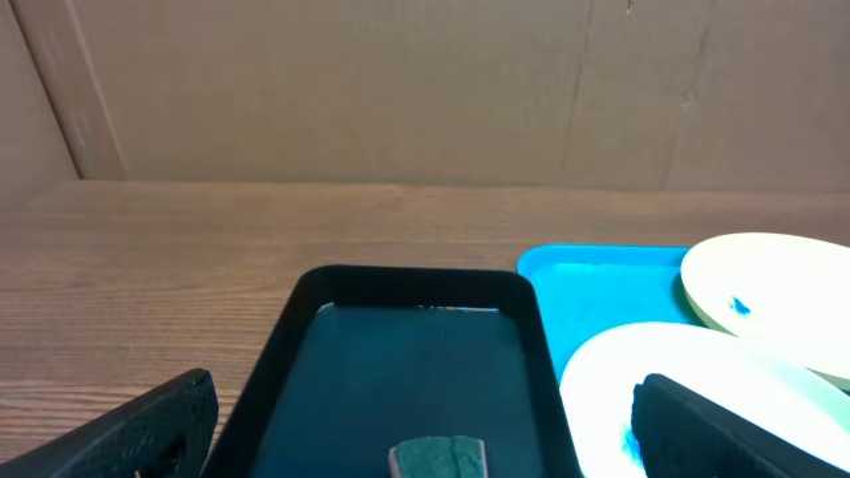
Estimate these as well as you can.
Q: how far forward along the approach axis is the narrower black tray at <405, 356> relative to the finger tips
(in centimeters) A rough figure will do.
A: 18 cm in the pointing direction.
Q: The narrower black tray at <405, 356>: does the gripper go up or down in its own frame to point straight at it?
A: It's down in the gripper's frame.
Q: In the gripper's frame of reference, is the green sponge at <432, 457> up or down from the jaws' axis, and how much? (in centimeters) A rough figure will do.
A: Move the gripper 13 cm down.
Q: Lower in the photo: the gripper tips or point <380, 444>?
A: Point <380, 444> is lower in the photo.
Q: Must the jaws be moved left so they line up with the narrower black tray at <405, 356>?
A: Yes
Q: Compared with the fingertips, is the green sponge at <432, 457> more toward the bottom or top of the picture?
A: The green sponge at <432, 457> is nearer the bottom of the picture than the fingertips.
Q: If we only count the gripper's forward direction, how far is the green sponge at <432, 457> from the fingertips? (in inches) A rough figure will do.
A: Roughly 3 in.
